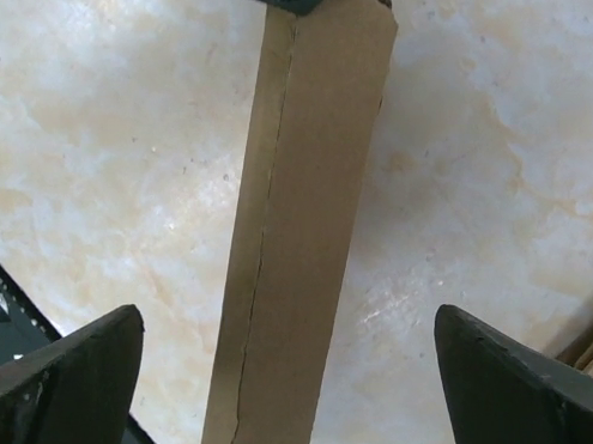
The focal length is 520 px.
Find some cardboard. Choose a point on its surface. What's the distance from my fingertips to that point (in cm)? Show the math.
Where the fingertips would meet: at (288, 314), depth ≈ 14.9 cm
Cardboard: at (325, 54), depth ≈ 11.5 cm
Forward = object depth - fingertip depth = 11.5 - 14.9 = -3.4 cm
Right of the fingertips ≈ 0.9 cm
Down from the fingertips ≈ -6.2 cm
Total distance = √(forward² + right² + down²) = √((-3.4)² + 0.9² + (-6.2)²) = 7.1 cm
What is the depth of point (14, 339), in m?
0.298
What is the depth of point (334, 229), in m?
0.130
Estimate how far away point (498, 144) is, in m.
0.261
